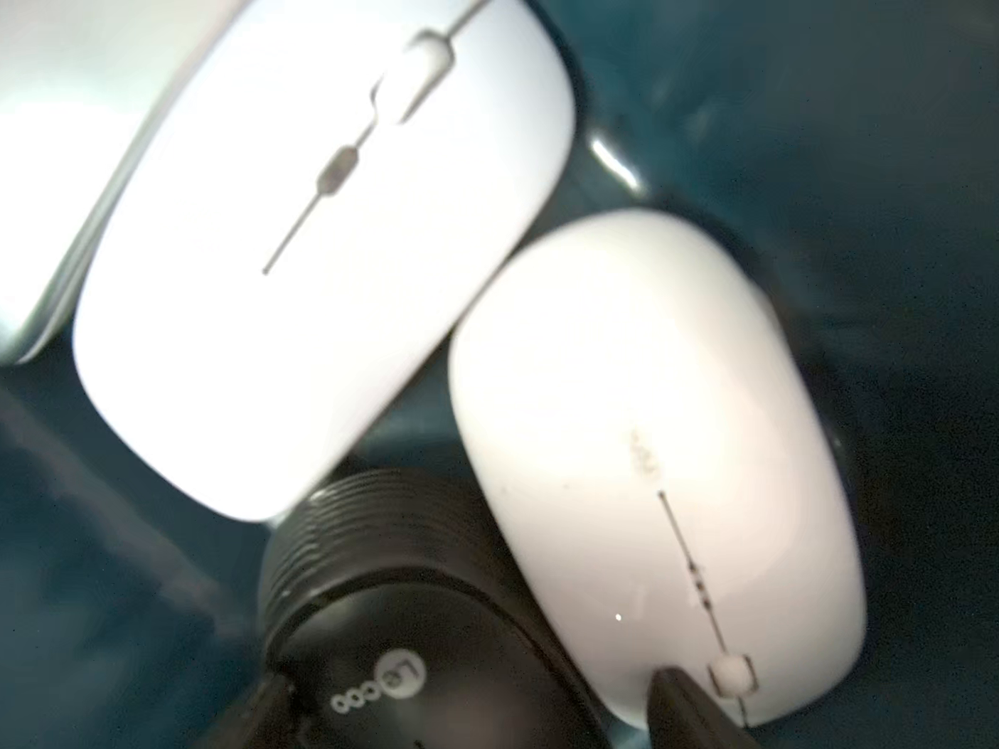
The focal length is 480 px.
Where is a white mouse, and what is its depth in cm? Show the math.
Pixel: (652, 460)
Opposite edges: (552, 233), (769, 719)
Size in the image = √((769 − 552)² + (719 − 233)²) = 532 px
Actual size ≈ 9.4 cm
Distance from the camera = focal length × actual size / size in the image = 480 × 9.4 / 532 = 8.5 cm
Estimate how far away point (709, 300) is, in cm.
7.6
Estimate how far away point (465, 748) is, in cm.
9.5
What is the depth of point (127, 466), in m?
0.11
